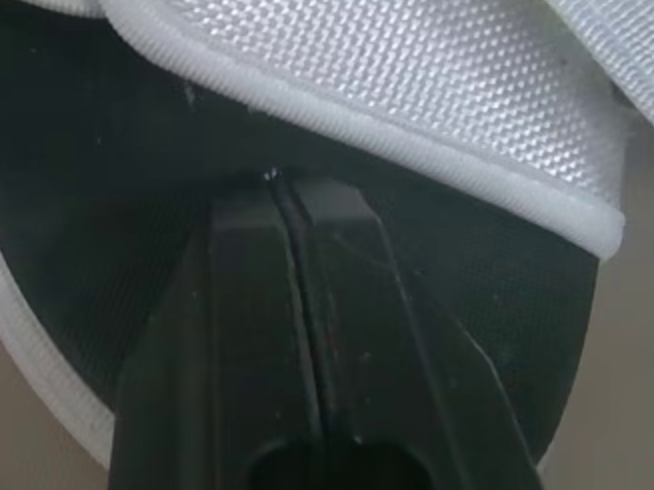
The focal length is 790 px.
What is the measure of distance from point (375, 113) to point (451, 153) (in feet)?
0.038

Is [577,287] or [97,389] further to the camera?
[577,287]

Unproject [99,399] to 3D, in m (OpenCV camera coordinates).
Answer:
(-0.026, 0.017, 0.088)

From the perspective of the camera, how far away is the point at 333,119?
0.318 feet

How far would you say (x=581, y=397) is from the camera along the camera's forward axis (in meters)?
0.106

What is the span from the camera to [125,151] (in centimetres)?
9.4

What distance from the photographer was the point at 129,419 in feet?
0.199

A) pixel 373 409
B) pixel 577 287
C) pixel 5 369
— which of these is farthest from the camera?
pixel 577 287

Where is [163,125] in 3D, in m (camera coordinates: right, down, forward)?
(-0.020, -0.015, 0.095)

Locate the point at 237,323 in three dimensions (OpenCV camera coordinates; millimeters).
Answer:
(-7, 6, 64)

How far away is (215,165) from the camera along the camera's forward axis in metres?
0.095

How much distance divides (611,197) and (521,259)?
0.016m

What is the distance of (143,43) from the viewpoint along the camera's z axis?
0.290ft

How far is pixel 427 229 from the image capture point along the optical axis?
0.104 m

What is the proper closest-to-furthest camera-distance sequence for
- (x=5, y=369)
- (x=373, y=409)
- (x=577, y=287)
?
(x=373, y=409), (x=5, y=369), (x=577, y=287)

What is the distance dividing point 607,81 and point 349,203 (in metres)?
0.050

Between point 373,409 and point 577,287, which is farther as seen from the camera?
point 577,287

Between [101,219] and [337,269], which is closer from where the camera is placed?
[337,269]

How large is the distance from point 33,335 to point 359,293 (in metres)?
0.043

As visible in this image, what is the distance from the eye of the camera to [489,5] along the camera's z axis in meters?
0.104

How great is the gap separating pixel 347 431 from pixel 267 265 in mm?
17

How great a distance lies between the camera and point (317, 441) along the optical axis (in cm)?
5.8

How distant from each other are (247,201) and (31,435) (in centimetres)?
3.6
